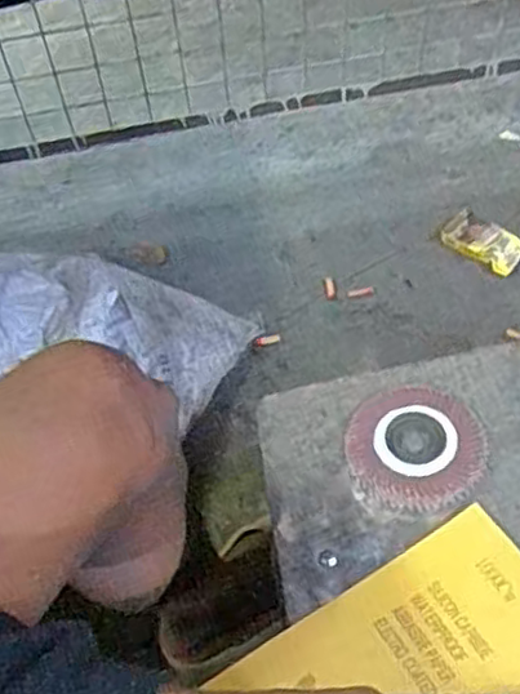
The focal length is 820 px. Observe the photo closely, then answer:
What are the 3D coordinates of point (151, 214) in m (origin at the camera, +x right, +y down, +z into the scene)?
(-0.172, -0.210, 1.307)

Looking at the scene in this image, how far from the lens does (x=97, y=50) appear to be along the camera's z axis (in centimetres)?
115.8

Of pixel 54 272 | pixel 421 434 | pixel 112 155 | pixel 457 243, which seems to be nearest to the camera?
pixel 421 434

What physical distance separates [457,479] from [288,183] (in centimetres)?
88.3

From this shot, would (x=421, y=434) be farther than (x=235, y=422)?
No

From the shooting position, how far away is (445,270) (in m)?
1.18

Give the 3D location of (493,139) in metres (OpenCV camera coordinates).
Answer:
(0.376, -0.333, 1.337)

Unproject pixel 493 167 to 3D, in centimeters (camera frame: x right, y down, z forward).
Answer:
(36.7, -28.2, 130.3)

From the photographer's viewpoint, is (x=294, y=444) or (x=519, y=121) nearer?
(x=294, y=444)

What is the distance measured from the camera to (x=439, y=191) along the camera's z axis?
4.177ft

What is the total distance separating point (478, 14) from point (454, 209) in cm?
28.1

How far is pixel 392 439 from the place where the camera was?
0.52 meters

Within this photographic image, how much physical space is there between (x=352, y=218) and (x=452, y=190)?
0.530 feet

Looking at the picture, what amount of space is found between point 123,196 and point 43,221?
138 mm

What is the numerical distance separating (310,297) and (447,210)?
0.26m

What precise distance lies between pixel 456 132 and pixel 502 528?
998 mm

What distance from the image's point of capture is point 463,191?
50.11 inches

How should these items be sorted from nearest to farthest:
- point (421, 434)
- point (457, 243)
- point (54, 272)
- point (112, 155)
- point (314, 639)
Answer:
point (314, 639), point (421, 434), point (54, 272), point (457, 243), point (112, 155)

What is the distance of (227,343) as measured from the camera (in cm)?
106.7

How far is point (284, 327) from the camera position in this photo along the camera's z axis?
3.783 feet

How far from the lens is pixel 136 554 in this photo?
54.5 cm

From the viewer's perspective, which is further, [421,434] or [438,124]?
[438,124]

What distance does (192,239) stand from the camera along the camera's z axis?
1.28 metres
